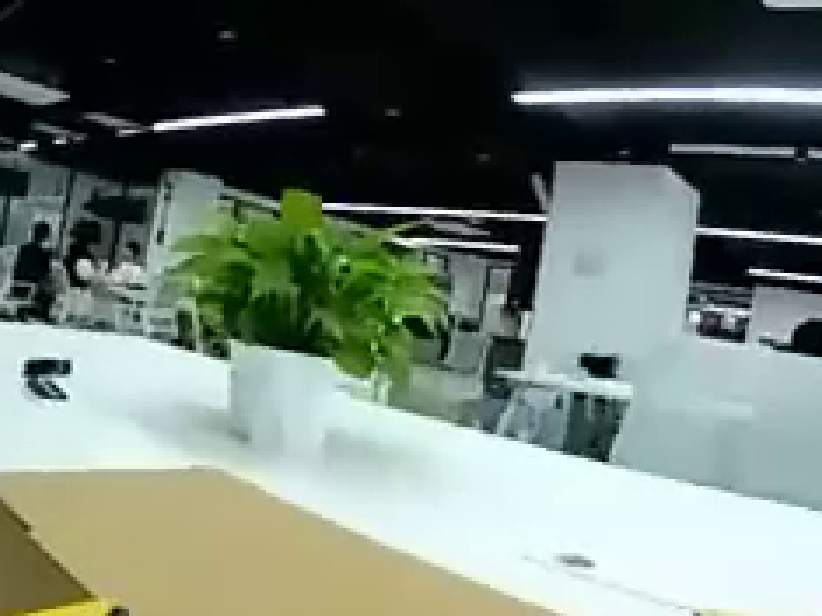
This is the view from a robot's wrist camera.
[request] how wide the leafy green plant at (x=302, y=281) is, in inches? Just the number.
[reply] 6.8
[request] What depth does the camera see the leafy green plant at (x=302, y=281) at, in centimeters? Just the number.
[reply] 90.3
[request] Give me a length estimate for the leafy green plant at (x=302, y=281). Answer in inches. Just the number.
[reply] 14.7
